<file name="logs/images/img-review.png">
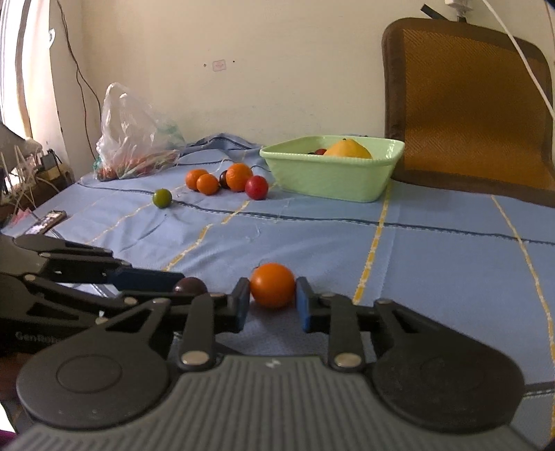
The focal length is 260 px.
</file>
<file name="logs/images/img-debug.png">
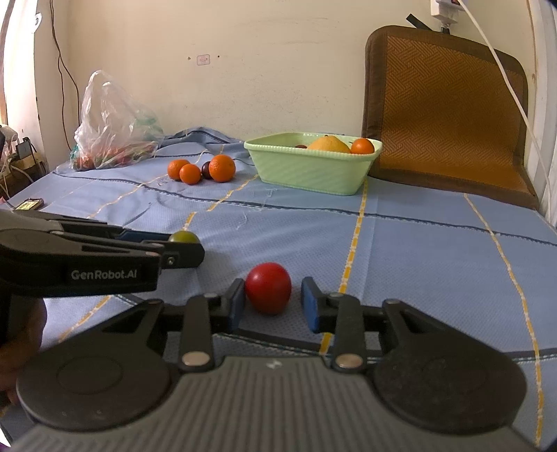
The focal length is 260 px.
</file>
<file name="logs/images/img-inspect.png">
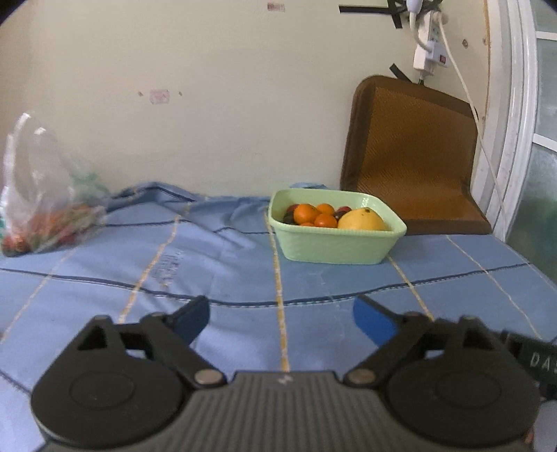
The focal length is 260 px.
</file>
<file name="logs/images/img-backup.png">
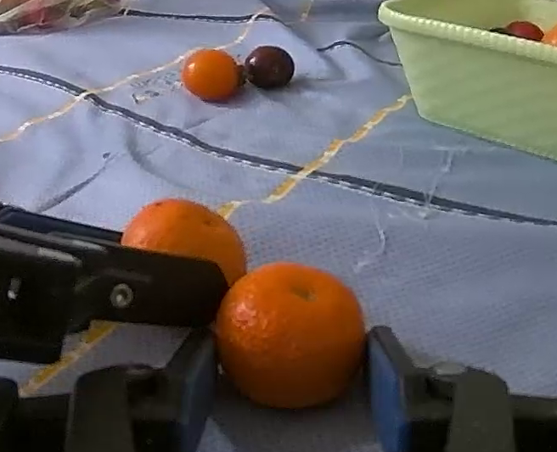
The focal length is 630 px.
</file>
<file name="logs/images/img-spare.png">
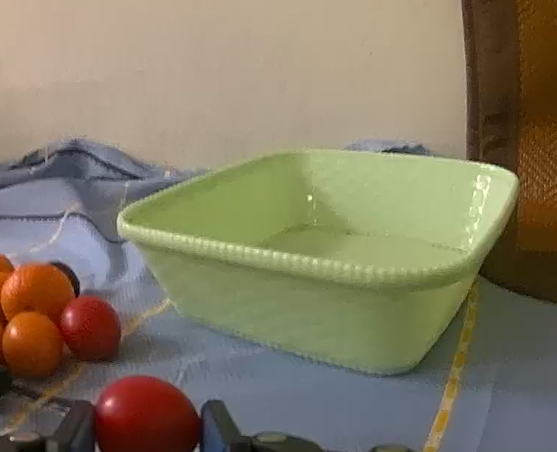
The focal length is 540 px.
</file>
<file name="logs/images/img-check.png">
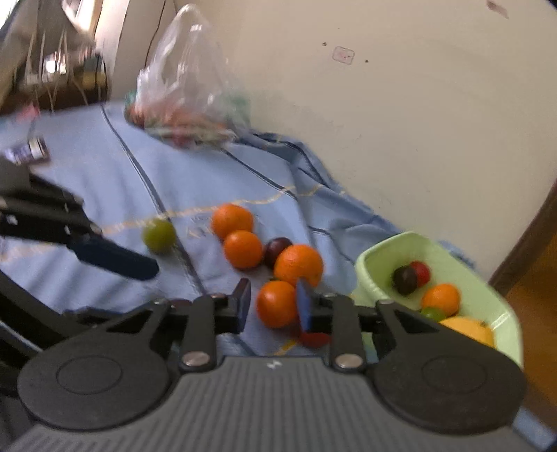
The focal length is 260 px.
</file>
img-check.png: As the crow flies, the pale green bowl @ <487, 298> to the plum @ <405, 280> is 11 centimetres.
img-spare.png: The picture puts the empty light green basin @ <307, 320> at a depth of 21 centimetres.
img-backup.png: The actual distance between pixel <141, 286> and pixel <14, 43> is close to 39 centimetres.
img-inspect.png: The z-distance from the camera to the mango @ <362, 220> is 30 centimetres.
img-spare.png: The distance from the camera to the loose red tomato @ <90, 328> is 23 centimetres.
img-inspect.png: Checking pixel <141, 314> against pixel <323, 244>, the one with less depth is pixel <141, 314>.
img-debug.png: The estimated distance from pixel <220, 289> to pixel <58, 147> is 89 centimetres.
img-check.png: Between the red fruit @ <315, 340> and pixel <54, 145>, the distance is 42 centimetres.
